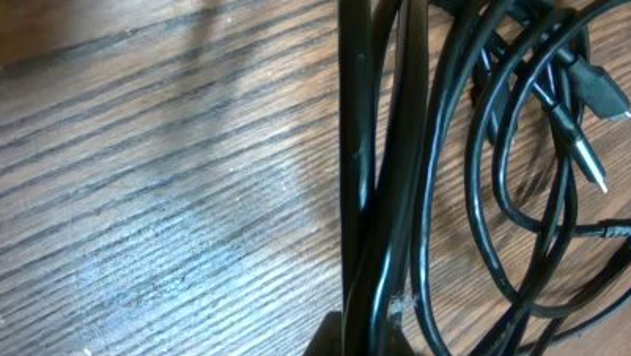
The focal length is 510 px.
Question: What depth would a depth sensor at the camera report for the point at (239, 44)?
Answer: roughly 121 mm

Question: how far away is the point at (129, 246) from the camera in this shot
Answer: roughly 131 mm

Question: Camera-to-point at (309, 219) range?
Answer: roughly 153 mm

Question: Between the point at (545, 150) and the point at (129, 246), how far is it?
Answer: roughly 148 mm

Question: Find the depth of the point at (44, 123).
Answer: roughly 111 mm

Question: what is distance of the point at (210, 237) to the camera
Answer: roughly 140 mm

